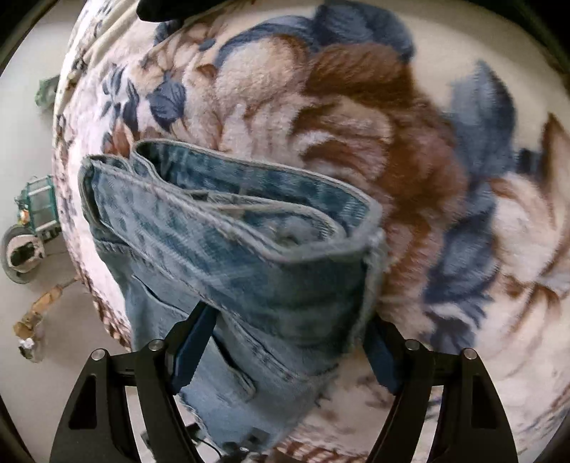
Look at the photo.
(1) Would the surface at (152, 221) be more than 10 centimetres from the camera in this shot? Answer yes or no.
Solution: no
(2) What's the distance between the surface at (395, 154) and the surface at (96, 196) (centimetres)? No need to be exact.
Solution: 15 centimetres
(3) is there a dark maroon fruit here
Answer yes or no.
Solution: no
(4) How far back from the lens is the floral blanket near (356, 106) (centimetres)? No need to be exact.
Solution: 7 centimetres
